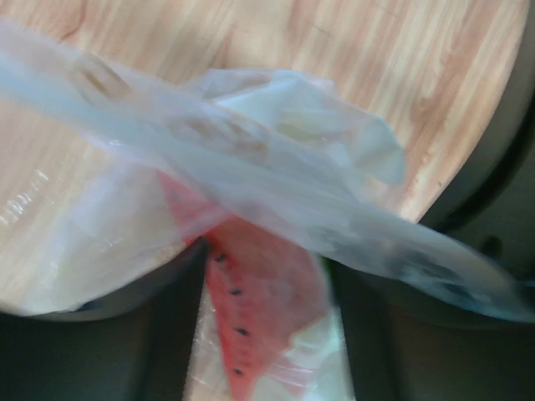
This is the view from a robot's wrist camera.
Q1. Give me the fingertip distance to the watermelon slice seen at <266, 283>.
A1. Distance is 0.016 meters.

